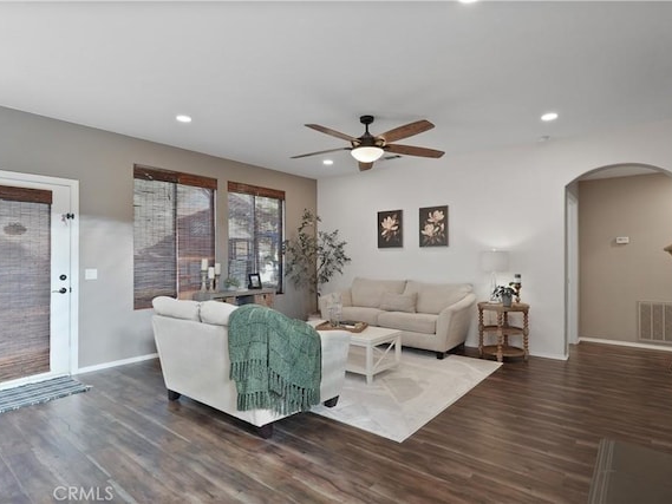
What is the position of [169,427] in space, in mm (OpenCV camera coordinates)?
(-1280, 1355, 3092)

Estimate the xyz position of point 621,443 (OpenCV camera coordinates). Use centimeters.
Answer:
(197, 132, 272)

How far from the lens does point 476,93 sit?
3660 mm

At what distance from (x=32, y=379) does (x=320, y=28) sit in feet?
14.5

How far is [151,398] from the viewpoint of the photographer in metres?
3.73

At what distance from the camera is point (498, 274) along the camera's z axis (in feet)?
18.3

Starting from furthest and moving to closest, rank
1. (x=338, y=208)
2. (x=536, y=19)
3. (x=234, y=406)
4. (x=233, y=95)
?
(x=338, y=208) → (x=233, y=95) → (x=234, y=406) → (x=536, y=19)

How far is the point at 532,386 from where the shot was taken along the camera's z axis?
4010 mm

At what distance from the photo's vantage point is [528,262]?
5.33 metres

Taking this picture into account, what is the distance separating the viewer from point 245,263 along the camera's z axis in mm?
6412

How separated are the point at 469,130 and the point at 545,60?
1.72m

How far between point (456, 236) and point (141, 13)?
189 inches

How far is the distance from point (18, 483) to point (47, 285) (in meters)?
2.51

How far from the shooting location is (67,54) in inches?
119

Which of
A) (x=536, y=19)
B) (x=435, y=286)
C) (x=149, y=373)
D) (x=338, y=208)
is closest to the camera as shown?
(x=536, y=19)

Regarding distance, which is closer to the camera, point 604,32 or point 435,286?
point 604,32

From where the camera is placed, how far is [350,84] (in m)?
3.46

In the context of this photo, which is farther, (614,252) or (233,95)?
(614,252)

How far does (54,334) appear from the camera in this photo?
438 centimetres

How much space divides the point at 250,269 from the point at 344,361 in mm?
3403

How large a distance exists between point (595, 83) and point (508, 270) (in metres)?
2.70

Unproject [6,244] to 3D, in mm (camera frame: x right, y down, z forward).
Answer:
(-3289, -71, 4041)

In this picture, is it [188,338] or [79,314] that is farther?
[79,314]
